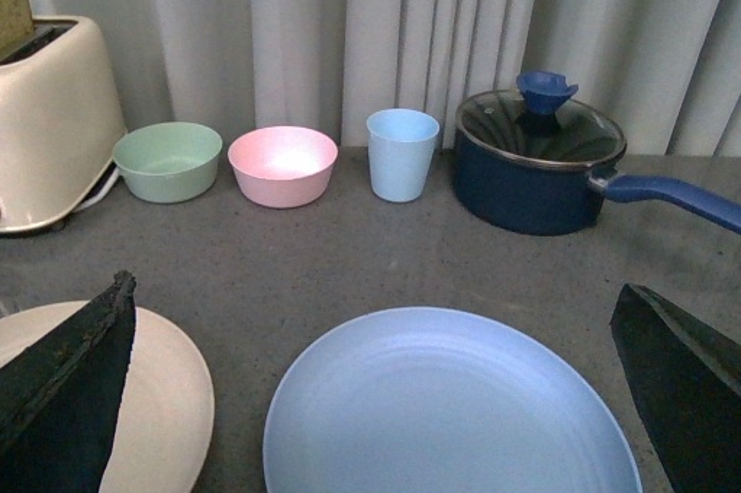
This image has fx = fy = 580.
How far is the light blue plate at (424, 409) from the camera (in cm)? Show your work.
Real span ≈ 21.9 cm
Edges: (270, 409), (608, 409)
Apparent span = 608 - 270 = 338 px
Distance from the camera = focal length × real span / apparent span = 580 × 21.9 / 338 = 37.6 cm
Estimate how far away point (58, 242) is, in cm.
55.7
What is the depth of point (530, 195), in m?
0.553
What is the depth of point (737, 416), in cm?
7.4
